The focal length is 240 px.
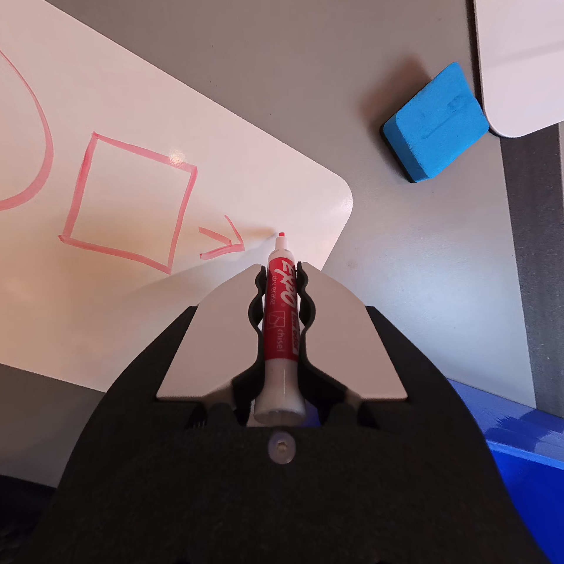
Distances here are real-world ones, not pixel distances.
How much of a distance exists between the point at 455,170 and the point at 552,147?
0.081 m

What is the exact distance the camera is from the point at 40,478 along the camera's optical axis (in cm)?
20.5

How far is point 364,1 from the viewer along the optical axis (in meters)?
0.147

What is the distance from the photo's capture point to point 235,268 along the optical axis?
7.06 inches

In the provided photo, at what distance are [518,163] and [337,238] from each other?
15.4 cm

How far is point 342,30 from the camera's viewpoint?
15.0 cm

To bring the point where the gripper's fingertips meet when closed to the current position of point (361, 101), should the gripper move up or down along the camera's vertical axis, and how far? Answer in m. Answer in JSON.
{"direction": "up", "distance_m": 0.115}

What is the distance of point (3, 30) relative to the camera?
130 millimetres

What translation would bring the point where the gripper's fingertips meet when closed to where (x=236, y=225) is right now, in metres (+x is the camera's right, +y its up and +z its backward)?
(-0.033, 0.033, -0.027)

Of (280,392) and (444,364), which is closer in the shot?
(280,392)

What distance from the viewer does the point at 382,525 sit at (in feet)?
0.131

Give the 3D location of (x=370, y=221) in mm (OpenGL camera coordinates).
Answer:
(69, 47, -184)

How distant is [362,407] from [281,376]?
3.2 centimetres

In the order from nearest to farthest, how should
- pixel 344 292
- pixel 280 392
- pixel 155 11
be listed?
pixel 280 392 → pixel 344 292 → pixel 155 11

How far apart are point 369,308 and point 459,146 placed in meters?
0.143

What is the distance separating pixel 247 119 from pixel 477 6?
0.535 feet

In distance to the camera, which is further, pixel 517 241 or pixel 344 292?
pixel 517 241

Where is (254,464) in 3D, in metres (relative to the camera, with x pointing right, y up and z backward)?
(-0.005, -0.036, -0.047)

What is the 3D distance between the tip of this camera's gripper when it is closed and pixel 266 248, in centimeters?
4.0

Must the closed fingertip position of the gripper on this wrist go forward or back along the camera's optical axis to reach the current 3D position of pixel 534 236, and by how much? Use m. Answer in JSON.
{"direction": "forward", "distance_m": 0.059}

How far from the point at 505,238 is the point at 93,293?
0.331 meters

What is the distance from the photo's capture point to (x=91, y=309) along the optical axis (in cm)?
17.4

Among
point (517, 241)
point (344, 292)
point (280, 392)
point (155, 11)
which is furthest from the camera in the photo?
point (517, 241)

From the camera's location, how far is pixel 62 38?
134mm

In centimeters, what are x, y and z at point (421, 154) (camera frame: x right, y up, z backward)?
(9.1, 8.3, -15.5)

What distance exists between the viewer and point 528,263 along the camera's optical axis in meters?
0.210

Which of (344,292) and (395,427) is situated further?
(344,292)
